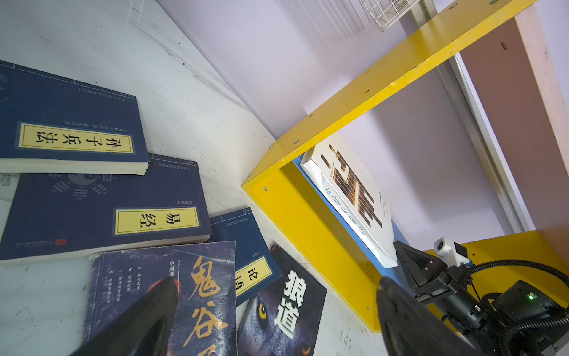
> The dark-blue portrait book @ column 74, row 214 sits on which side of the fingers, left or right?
Left
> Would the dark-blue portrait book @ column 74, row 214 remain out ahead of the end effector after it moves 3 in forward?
Yes
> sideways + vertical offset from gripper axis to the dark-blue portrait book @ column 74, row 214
8.4 in to the left / 1.6 in down
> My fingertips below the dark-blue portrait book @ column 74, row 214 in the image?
Yes
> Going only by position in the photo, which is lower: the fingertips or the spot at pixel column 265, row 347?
The spot at pixel column 265, row 347
